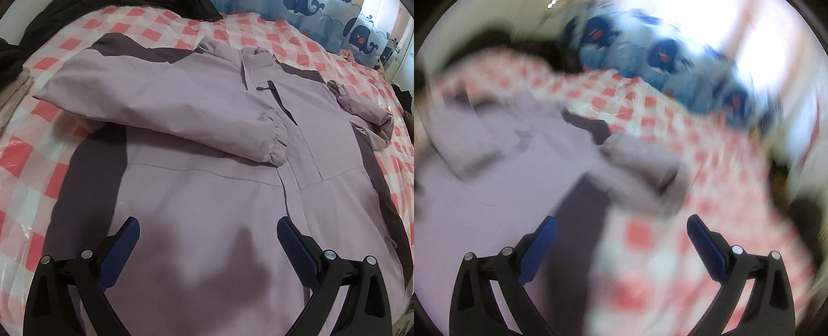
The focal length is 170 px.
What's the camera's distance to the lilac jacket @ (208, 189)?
18.2 cm

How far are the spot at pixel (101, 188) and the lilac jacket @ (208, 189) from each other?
12.2 cm

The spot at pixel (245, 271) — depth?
13.6 cm

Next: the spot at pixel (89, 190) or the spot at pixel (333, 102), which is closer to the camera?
The spot at pixel (89, 190)

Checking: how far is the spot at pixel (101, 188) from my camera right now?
16.9 cm

